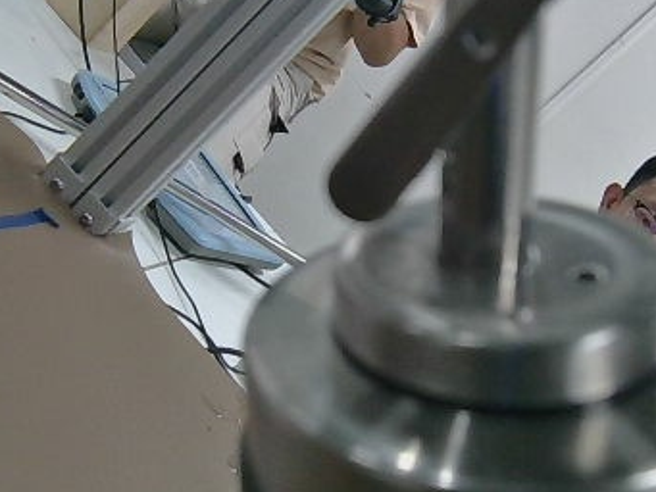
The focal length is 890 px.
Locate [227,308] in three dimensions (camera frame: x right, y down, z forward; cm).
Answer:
(-11.4, 7.2, 102.2)

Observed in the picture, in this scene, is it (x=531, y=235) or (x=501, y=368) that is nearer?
(x=501, y=368)

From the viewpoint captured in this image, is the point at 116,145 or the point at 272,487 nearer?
the point at 272,487

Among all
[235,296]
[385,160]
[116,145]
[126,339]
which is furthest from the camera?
[235,296]

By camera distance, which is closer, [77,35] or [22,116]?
[22,116]

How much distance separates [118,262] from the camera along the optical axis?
656 mm

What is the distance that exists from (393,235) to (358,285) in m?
0.02

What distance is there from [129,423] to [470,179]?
402mm

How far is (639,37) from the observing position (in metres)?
2.36

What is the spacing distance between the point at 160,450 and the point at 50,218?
0.19 meters

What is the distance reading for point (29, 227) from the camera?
603 millimetres

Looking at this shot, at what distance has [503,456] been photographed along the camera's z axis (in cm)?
15.9

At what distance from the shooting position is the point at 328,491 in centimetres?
16.8

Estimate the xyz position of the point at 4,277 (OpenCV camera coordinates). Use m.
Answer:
(-0.192, 0.019, 0.542)

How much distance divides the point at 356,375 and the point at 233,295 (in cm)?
89.5

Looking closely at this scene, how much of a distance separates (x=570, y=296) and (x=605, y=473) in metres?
0.04

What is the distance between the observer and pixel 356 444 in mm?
165

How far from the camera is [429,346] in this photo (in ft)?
0.55

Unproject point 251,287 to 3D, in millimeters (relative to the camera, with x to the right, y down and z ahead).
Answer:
(-96, 52, 1124)

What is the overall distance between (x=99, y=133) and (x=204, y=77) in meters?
0.09

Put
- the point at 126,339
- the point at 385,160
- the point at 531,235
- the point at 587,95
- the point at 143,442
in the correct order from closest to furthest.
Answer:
the point at 385,160 < the point at 531,235 < the point at 143,442 < the point at 126,339 < the point at 587,95

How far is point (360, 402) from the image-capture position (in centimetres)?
17.3

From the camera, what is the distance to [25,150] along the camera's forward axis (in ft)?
2.21
